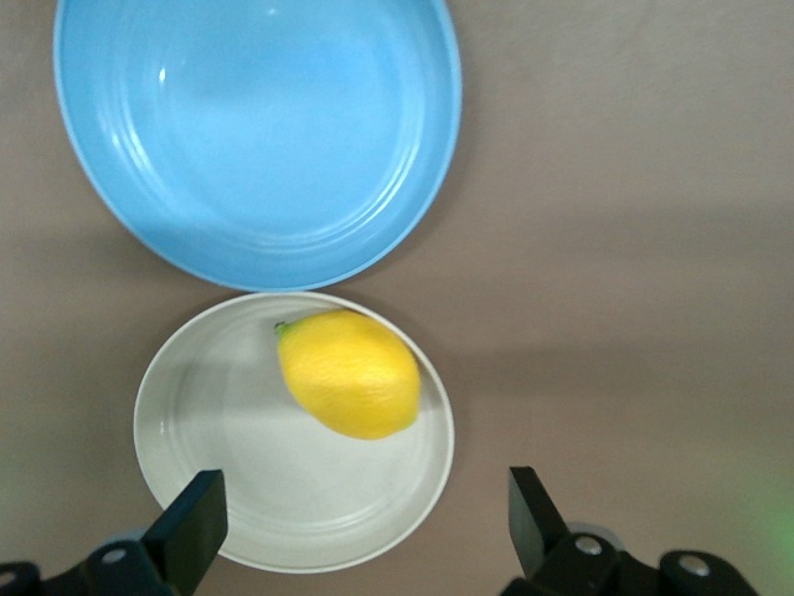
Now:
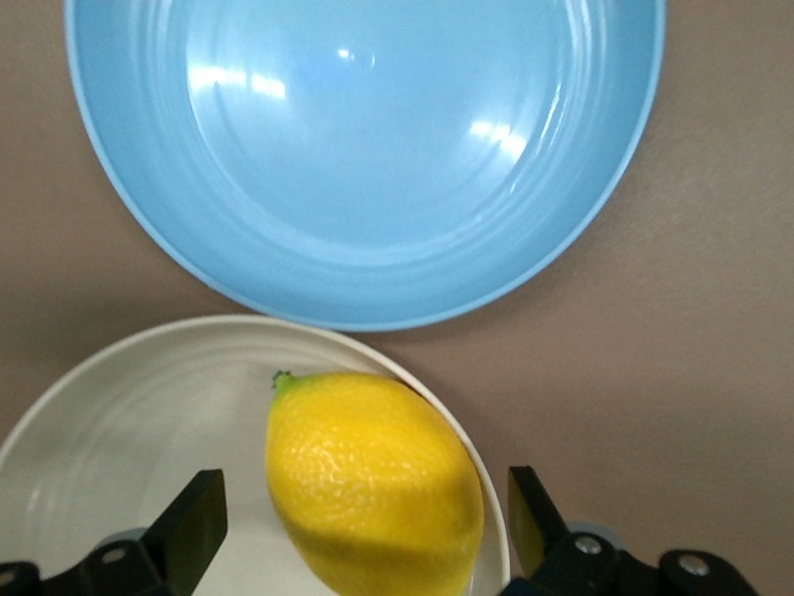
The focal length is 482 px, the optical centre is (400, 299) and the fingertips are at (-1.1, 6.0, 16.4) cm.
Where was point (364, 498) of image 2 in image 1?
[340, 383]
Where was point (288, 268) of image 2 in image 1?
[263, 257]
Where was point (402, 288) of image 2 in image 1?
[338, 252]
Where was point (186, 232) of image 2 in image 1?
[191, 252]
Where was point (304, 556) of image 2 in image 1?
[319, 420]
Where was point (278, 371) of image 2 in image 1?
[277, 323]
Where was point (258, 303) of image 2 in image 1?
[251, 286]
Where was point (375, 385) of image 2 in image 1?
[333, 319]
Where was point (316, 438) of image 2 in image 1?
[305, 358]
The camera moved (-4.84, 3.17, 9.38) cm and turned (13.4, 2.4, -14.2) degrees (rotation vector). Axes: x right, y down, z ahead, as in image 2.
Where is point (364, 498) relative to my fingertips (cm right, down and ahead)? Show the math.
In image 1: (340, 383)
Lens distortion: small
Without the rotation = (340, 383) rotated by (-13.4, -2.4, 14.2) degrees = (280, 484)
Disparity in x = 280 - 364 = -84 px
Pixels from centre = 280 - 400 = -120 px
Depth = (focal length * move right - pixels from centre * move ahead) / disparity = (482 * (-4.84) - (-120) * 9.38) / (-84) = (-2332.88 - (-1125.6)) / (-84) = -1207.28 / (-84) = 14.4 cm
Right of the camera = (x - centre x) * depth / focal length = (364 - 400) * 14.4 / 482 = -1.1 cm
Down from the camera = (y - centre y) * depth / focal length = (498 - 299) * 14.4 / 482 = 5.9 cm
From the fingertips = (right, down, depth) - fingertips = (-1.1, 5.9, 14.4) - (-1.1, 6.0, 16.4) = (0.0, -0.1, -2.0) cm
Is that point where the fingertips would close? yes
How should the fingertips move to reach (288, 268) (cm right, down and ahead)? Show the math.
In image 1: (263, 257)
Lens distortion: small
Without the rotation = (263, 257) rotated by (-13.4, -2.4, 14.2) degrees = (242, 334)
Disparity in y = 334 - 268 = 66 px
Pixels from centre = 334 - 299 = 35 px
Depth = (focal length * move down - pixels from centre * move ahead) / disparity = (482 * 3.17 - 35 * 9.38) / 66 = (1527.94 - 328.3) / 66 = 1199.64 / 66 = 18.2 cm
Right of the camera = (x - centre x) * depth / focal length = (288 - 400) * 18.2 / 482 = -4.2 cm
Down from the camera = (y - centre y) * depth / focal length = (268 - 299) * 18.2 / 482 = -1.2 cm
From the fingertips = (right, down, depth) - fingertips = (-4.2, -1.2, 18.2) - (-1.1, 6.0, 16.4) = (-3.1, -7.2, 1.8) cm
Is that point where the fingertips would close? no
